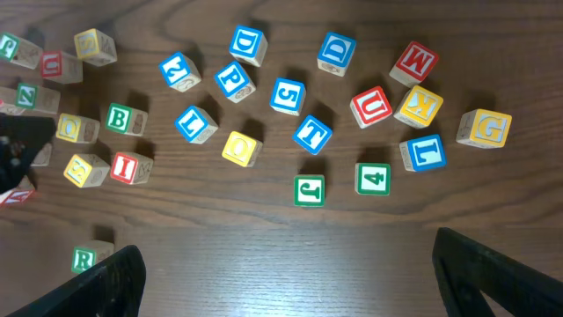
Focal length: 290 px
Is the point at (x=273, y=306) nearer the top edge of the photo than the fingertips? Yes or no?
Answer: No
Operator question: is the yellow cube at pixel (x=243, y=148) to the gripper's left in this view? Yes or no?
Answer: Yes
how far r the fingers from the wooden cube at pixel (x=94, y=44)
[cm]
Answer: 35.9
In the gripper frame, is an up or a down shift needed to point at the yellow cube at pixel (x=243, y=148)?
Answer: down
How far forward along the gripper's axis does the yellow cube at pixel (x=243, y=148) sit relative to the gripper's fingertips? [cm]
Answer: 20.3
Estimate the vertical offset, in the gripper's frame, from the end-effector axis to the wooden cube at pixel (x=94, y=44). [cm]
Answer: up by 5.4
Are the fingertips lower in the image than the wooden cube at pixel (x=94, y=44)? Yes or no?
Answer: Yes
